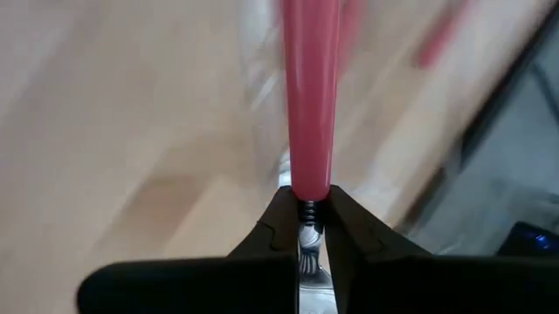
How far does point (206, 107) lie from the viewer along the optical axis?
22.9 centimetres

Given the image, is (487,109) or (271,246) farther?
(487,109)

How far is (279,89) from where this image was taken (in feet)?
0.821

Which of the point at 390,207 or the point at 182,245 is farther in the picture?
the point at 390,207

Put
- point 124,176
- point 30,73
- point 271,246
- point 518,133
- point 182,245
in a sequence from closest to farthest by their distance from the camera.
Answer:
point 271,246, point 30,73, point 124,176, point 182,245, point 518,133

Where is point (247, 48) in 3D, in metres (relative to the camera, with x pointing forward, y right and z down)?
(0.230, -0.025, -0.089)

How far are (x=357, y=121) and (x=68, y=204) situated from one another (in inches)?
10.33

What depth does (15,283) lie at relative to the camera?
0.207 metres

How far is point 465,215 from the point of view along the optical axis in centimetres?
42.4

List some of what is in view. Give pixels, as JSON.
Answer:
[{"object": "pink-handled fork", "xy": [309, 104]}]

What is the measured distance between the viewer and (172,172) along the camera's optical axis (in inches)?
9.13

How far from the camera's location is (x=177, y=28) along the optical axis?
0.206 meters

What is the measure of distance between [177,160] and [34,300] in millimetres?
150

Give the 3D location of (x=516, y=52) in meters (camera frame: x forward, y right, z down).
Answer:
(0.368, 0.313, -0.137)

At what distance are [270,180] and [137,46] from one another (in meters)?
0.153

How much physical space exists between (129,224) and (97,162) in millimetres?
57

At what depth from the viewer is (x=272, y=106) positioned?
252 millimetres

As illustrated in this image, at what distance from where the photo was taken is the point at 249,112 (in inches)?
9.63
